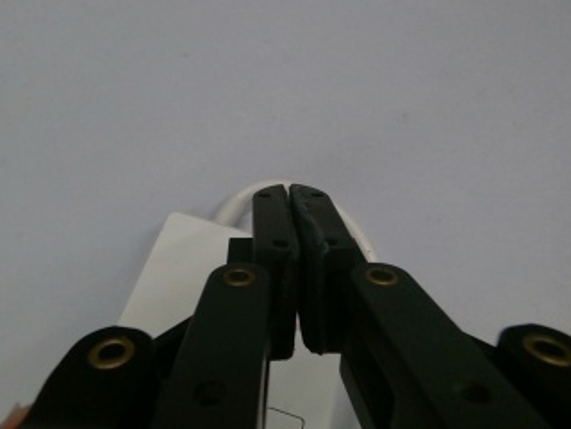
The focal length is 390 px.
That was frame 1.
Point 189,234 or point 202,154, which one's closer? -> Point 189,234
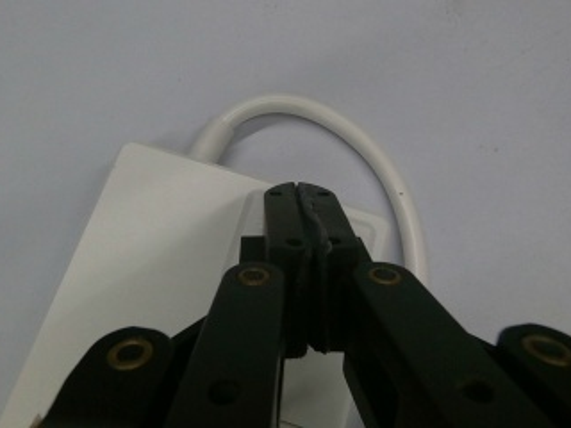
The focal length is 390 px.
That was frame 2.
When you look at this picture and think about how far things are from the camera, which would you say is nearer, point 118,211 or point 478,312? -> Point 118,211
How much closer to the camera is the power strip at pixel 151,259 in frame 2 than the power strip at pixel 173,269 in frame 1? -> 4.7 cm
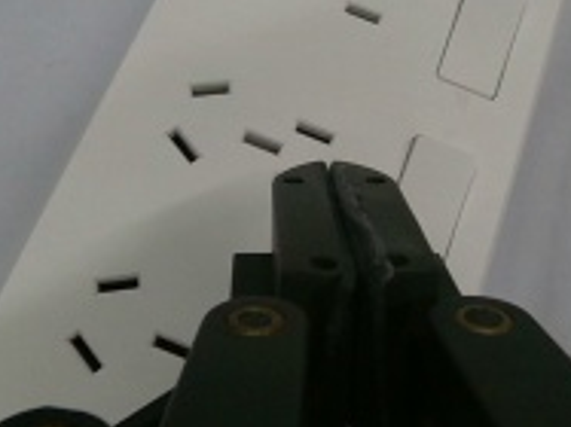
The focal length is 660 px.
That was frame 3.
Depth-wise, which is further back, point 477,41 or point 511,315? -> Point 477,41
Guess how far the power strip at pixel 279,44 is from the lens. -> 14.3 cm
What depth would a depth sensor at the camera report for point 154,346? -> 12.3 cm
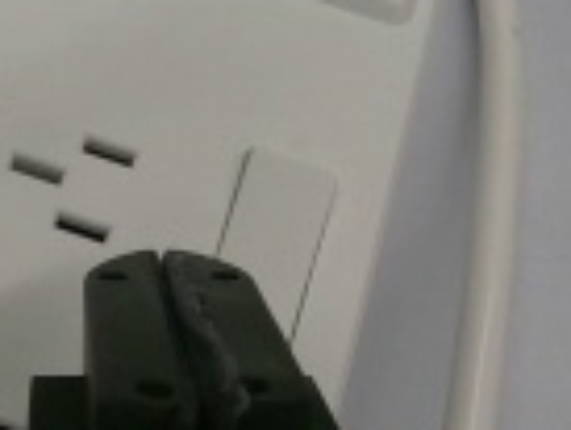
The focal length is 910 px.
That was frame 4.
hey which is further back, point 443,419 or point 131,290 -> Point 443,419
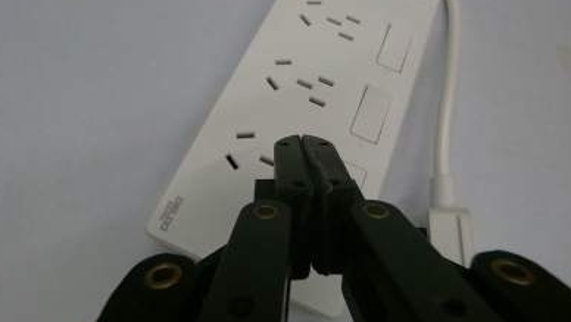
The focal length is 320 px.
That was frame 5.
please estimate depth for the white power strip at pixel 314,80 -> 15.9 cm
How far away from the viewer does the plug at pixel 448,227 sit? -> 13.6 cm
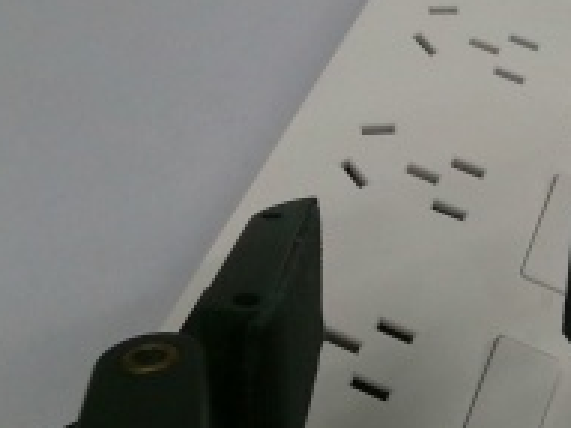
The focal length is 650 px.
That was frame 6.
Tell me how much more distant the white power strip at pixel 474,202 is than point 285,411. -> 6.6 cm
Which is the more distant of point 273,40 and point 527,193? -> Point 273,40
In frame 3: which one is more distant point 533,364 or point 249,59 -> Point 249,59
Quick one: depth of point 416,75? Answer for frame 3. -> 14.4 cm
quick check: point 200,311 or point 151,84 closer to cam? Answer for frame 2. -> Point 200,311
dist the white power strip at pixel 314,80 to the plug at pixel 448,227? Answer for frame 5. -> 9.1 cm
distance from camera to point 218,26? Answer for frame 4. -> 14.6 cm
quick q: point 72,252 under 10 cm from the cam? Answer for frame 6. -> No
